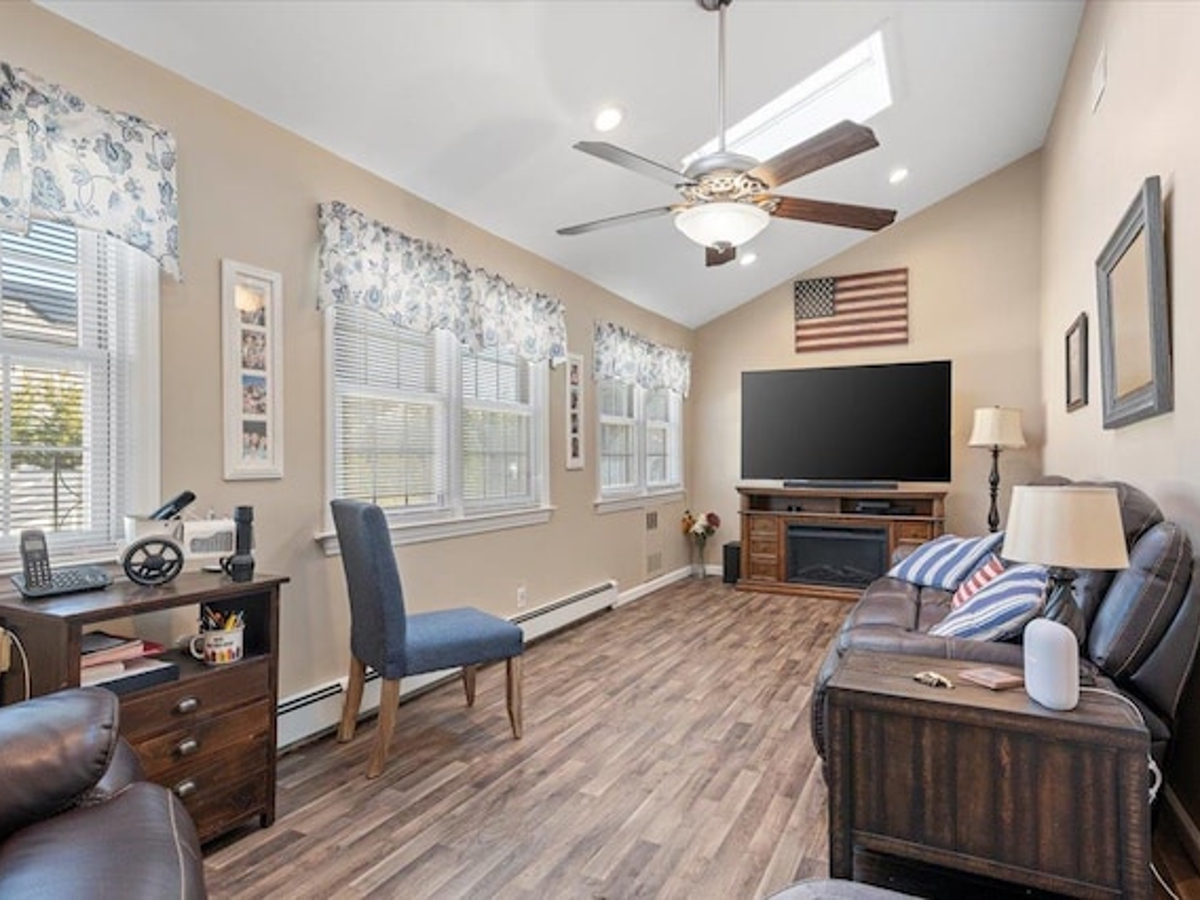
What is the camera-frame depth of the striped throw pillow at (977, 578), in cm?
300.6
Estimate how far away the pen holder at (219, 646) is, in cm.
214.5
